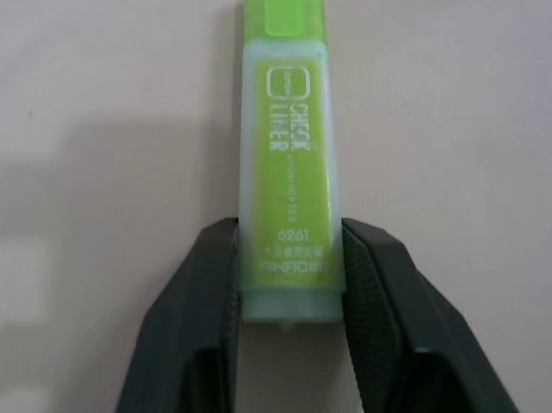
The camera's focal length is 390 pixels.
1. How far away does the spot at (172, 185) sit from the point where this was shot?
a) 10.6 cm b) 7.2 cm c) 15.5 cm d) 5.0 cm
a) 10.6 cm
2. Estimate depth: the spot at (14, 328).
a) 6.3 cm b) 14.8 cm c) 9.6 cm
c) 9.6 cm
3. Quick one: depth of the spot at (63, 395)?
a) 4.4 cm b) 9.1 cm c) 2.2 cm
b) 9.1 cm
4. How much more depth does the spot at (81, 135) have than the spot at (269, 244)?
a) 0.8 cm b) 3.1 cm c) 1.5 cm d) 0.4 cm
b) 3.1 cm
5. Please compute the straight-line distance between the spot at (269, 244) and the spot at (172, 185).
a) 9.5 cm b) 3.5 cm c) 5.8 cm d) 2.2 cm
b) 3.5 cm
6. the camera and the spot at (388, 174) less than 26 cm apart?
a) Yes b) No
a) Yes
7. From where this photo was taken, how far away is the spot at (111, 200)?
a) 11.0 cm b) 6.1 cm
a) 11.0 cm
